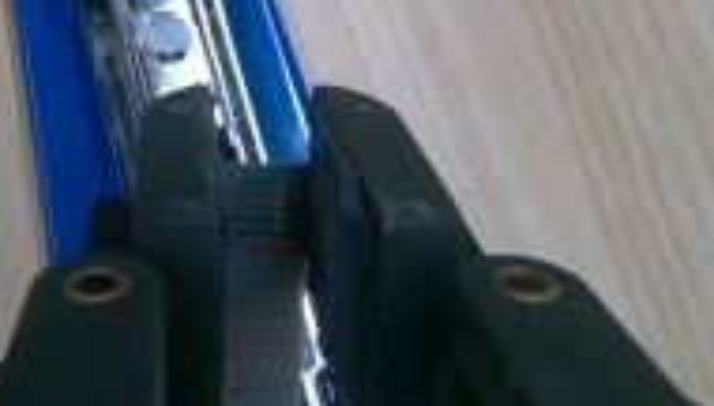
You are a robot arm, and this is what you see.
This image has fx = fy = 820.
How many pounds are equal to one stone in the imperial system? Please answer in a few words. Fourteen pounds
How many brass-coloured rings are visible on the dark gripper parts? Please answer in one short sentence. Two brass-coloured rings are visible.
Give the depth of the surface at x=268, y=73 relative to the camera. The camera is 0.154 m from the surface at x=268, y=73.
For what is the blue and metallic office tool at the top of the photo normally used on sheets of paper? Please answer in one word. Fastening
How far is the stapler at x=50, y=43 to the surface at x=148, y=306? They're about 0.093 m apart.
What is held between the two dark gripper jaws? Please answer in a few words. A strip of metal staples
From where the camera stands, is the stapler at x=50, y=43 or the surface at x=449, y=234 closer? I'd say the surface at x=449, y=234.
